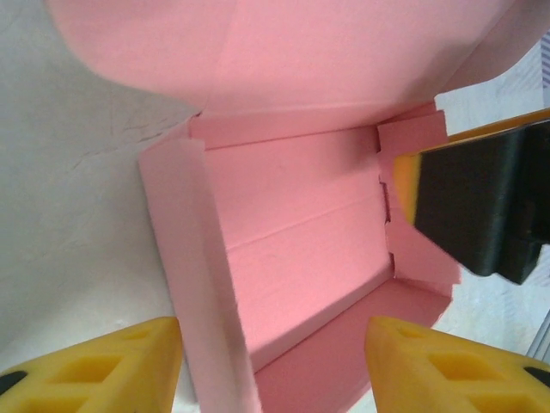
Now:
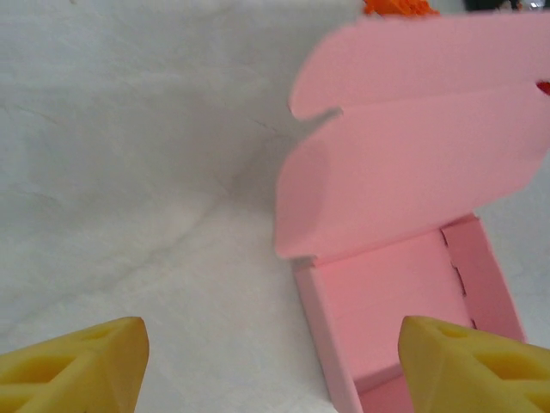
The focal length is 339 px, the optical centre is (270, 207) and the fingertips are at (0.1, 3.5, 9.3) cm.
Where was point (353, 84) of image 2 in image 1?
out of view
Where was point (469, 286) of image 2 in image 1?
[396, 210]
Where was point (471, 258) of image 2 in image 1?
[410, 171]
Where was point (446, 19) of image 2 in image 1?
out of view
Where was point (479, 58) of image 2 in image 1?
out of view
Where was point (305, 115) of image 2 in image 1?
out of view
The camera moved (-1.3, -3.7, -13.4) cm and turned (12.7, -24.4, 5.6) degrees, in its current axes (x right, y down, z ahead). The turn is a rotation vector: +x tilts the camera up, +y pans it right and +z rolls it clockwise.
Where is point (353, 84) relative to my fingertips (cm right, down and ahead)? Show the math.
Match in image 1: out of view, so can't triangulate
Estimated depth ≈ 15.0 cm
Right of the camera = (x - centre x) * depth / focal length = (353 - 270) * 15.0 / 339 = 3.7 cm
Down from the camera = (y - centre y) * depth / focal length = (84 - 207) * 15.0 / 339 = -5.4 cm
Offset = (right, down, depth) - fingertips = (3.7, -5.4, 15.0) - (0.1, 3.5, 9.3) = (3.6, -8.9, 5.7) cm
Between the fingers? no
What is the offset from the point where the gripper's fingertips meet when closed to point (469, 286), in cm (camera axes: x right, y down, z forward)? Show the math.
Match in image 1: (396, 210)
Lens distortion: small
Without the rotation = (396, 210) rotated by (-12.7, 24.4, -5.6) degrees = (618, 276)
Disparity in x = 618 - 469 = 149 px
Pixels from centre = 618 - 270 = 348 px
Depth = (focal length * move right - pixels from centre * move ahead) / disparity = (339 * (-1.3) - 348 * (-13.4)) / 149 = (-440.7 - (-4663.2)) / 149 = 4222.5 / 149 = 28.3 cm
Right of the camera ≈ 16.9 cm
Down from the camera ≈ 6.6 cm
Offset = (right, down, depth) - fingertips = (16.9, 6.6, 28.3) - (0.1, 3.5, 9.3) = (16.8, 3.1, 19.0) cm
Between the fingers? no
